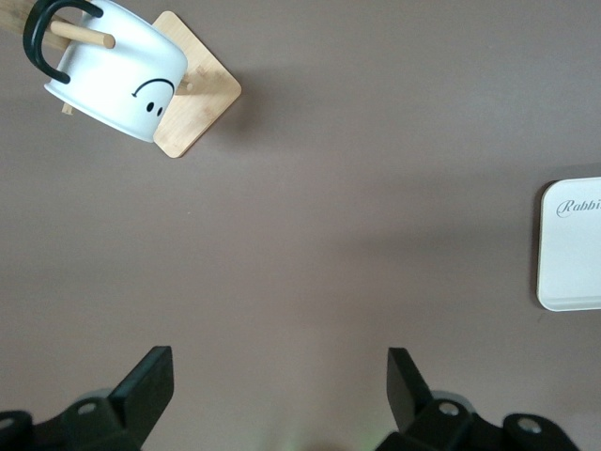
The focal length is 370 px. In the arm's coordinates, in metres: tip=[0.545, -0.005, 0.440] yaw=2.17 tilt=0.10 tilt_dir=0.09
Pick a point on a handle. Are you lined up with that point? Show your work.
Handle: pixel (34, 55)
Spot straight below the gripper: (310, 220)
Gap right in the image ≈ -0.190 m
Gap up in the image ≈ 0.174 m
Image right, in the arm's axes = (cos(yaw), sin(yaw)) = (cos(2.17), sin(2.17)) = (-0.564, 0.826)
Image up, in the arm's axes = (-sin(yaw), cos(yaw)) = (-0.826, -0.564)
Move = gap right × image right + gap up × image up = -0.190 × (-0.564, 0.826) + 0.174 × (-0.826, -0.564) = (-0.037, -0.255) m
New position = tip + move = (0.545, -0.005) + (-0.037, -0.255) = (0.508, -0.260) m
Length of the move = √((-0.037)² + (-0.255)²) = 0.258 m
Lined up (within 0.02 m)? 0.258 ≥ 0.02, so no
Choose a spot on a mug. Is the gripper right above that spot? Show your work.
Mug: pixel (124, 85)
Spot straight below the gripper: (310, 220)
Gap right in the image ≈ -0.140 m
Gap up in the image ≈ 0.159 m
Image right, in the arm's axes = (cos(yaw), sin(yaw)) = (cos(2.17), sin(2.17)) = (-0.564, 0.826)
Image up, in the arm's axes = (-sin(yaw), cos(yaw)) = (-0.826, -0.564)
Move = gap right × image right + gap up × image up = -0.140 × (-0.564, 0.826) + 0.159 × (-0.826, -0.564) = (-0.052, -0.205) m
New position = tip + move = (0.545, -0.005) + (-0.052, -0.205) = (0.493, -0.210) m
Length of the move = √((-0.052)² + (-0.205)²) = 0.211 m
Lined up (within 0.02 m)? 0.211 ≥ 0.02, so no
